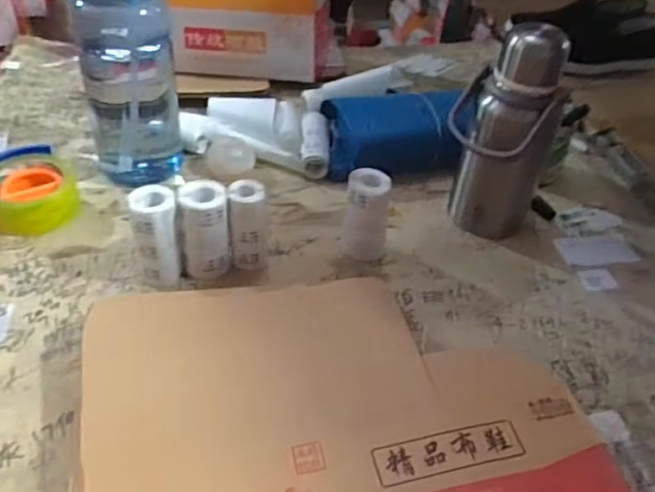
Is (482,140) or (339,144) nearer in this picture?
(482,140)

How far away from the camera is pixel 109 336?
0.55 m

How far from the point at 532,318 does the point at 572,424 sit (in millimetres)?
182

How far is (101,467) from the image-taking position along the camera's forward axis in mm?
471

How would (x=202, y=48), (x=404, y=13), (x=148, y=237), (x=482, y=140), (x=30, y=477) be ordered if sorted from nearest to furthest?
(x=30, y=477) → (x=148, y=237) → (x=482, y=140) → (x=202, y=48) → (x=404, y=13)

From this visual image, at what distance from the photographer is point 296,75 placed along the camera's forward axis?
1.04 meters

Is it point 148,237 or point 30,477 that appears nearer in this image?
point 30,477

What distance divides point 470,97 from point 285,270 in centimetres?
29.1

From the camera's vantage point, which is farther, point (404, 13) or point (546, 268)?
point (404, 13)

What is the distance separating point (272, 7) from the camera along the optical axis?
3.296 ft

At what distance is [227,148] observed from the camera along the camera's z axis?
33.38 inches

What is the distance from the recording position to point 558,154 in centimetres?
85.3

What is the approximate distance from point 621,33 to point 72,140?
0.96 meters

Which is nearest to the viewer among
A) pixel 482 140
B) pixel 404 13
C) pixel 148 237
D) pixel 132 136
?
pixel 148 237

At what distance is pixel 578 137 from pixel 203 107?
0.62 m

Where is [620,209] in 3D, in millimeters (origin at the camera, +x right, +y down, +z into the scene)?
(442, -55, 933)

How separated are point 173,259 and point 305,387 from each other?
0.677 ft

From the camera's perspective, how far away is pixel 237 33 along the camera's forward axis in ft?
3.39

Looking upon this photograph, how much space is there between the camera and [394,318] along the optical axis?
0.60m

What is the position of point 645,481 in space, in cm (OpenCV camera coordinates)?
(29.7, 21.9, 57.8)

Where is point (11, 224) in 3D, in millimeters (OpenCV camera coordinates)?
(-370, -25, 725)

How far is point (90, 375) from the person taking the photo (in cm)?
52.3

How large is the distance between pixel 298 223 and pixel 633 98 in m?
0.68
